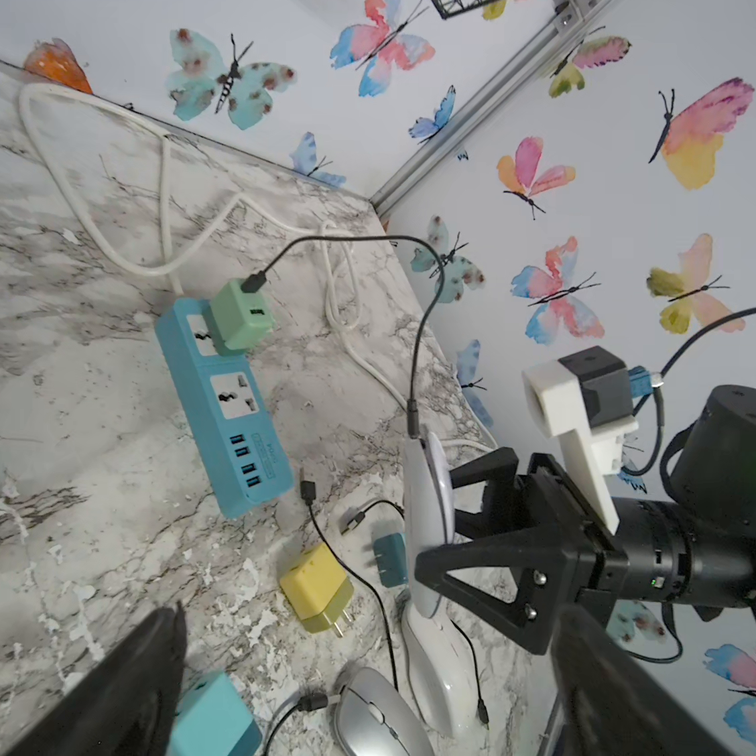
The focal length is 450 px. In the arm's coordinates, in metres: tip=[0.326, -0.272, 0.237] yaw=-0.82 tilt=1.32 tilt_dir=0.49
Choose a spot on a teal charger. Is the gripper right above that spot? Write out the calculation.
Teal charger: pixel (214, 733)
Where the gripper would land: (24, 728)
Offset right in the picture ~ 0.084 m
Offset up in the picture ~ 0.002 m
Picture right, in the arm's axes = (cos(yaw), sin(yaw)) = (cos(-0.82), sin(-0.82)) = (0.682, -0.731)
Picture up, in the arm's axes = (-sin(yaw), cos(yaw)) = (0.731, 0.682)
Move = offset right * picture right + offset up * picture up = 0.084 * (0.682, -0.731) + 0.002 * (0.731, 0.682) = (0.059, -0.060) m
Target = tip + move = (0.326, -0.272) + (0.059, -0.060) = (0.385, -0.332) m
Distance to move = sqrt(0.059**2 + (-0.060)**2) = 0.084 m
Lined up (within 0.02 m)? 0.084 >= 0.02, so no
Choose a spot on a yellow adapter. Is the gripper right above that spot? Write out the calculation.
Yellow adapter: pixel (316, 585)
Where the gripper would land: (24, 728)
Offset right in the picture ~ 0.148 m
Offset up in the picture ~ 0.088 m
Picture right, in the arm's axes = (cos(yaw), sin(yaw)) = (cos(-0.82), sin(-0.82)) = (0.682, -0.731)
Picture up, in the arm's axes = (-sin(yaw), cos(yaw)) = (0.731, 0.682)
Move = offset right * picture right + offset up * picture up = 0.148 * (0.682, -0.731) + 0.088 * (0.731, 0.682) = (0.165, -0.048) m
Target = tip + move = (0.326, -0.272) + (0.165, -0.048) = (0.491, -0.320) m
Distance to move = sqrt(0.165**2 + (-0.048)**2) = 0.172 m
Lined up (within 0.02 m)? 0.172 >= 0.02, so no
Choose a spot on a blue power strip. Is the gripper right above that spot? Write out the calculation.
Blue power strip: pixel (249, 470)
Where the gripper would land: (24, 728)
Offset right in the picture ~ 0.074 m
Offset up in the picture ~ 0.144 m
Picture right, in the arm's axes = (cos(yaw), sin(yaw)) = (cos(-0.82), sin(-0.82)) = (0.682, -0.731)
Picture up, in the arm's axes = (-sin(yaw), cos(yaw)) = (0.731, 0.682)
Move = offset right * picture right + offset up * picture up = 0.074 * (0.682, -0.731) + 0.144 * (0.731, 0.682) = (0.156, 0.044) m
Target = tip + move = (0.326, -0.272) + (0.156, 0.044) = (0.482, -0.228) m
Distance to move = sqrt(0.156**2 + 0.044**2) = 0.162 m
Lined up (within 0.02 m)? 0.162 >= 0.02, so no
